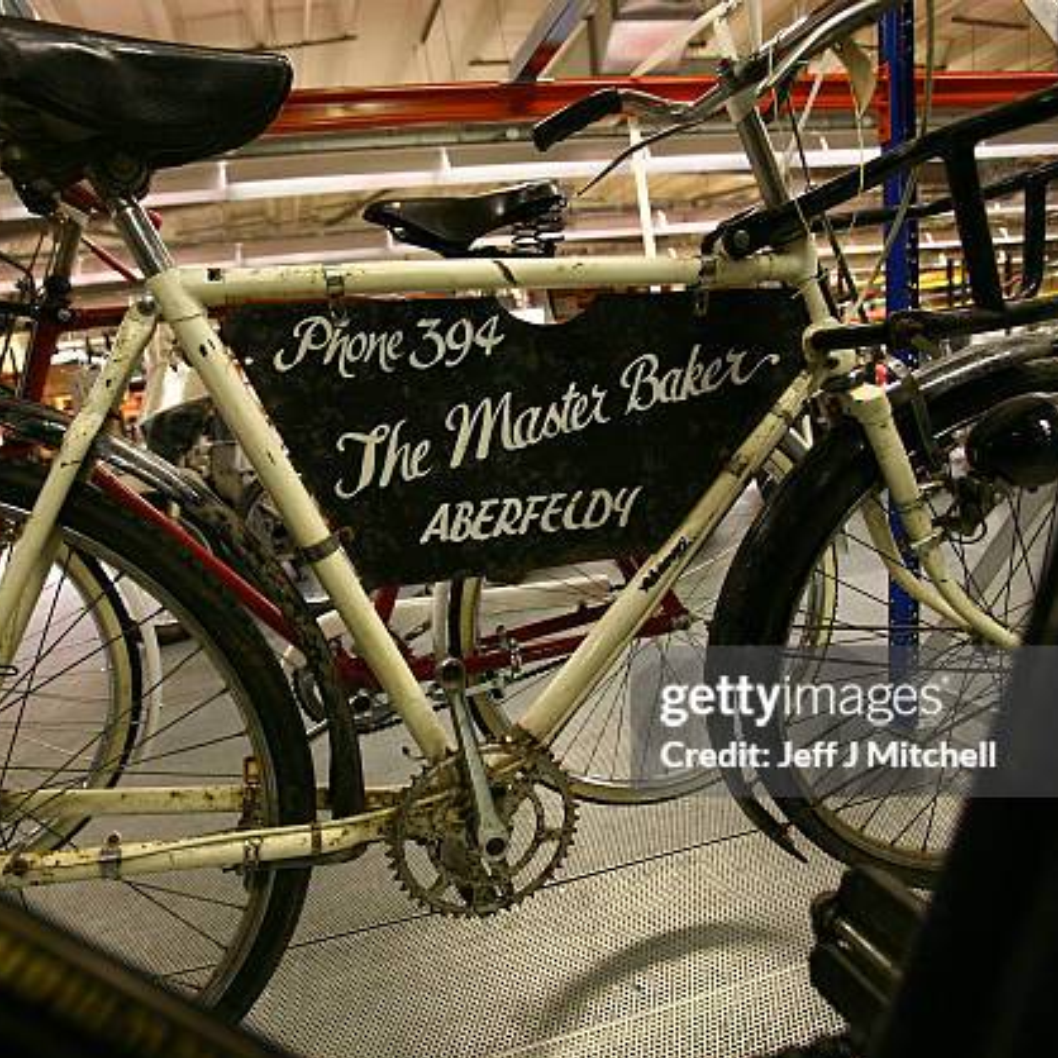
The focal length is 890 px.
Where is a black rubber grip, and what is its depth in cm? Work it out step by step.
Pixel: (575, 117)
Endpoints: (532, 137), (618, 94)
Span in the image = sqrt((618 - 532)^2 + (137 - 94)^2) = 96 px
Physical span ≈ 9.7 cm
Depth = focal length * physical span / span in the image = 890 * 9.7 / 96 = 89.9 cm
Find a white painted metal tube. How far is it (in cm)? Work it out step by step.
Pixel: (487, 274)
Endpoints: (183, 279), (806, 269)
Span in the image = sqrt((806 - 183)^2 + (279 - 269)^2) = 623 px
Physical span ≈ 54.7 cm
Depth = focal length * physical span / span in the image = 890 * 54.7 / 623 = 78.1 cm
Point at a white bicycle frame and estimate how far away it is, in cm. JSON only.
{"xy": [335, 560], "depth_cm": 79.9}
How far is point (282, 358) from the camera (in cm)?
77.4
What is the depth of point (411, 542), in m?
0.84
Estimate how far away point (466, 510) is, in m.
0.85
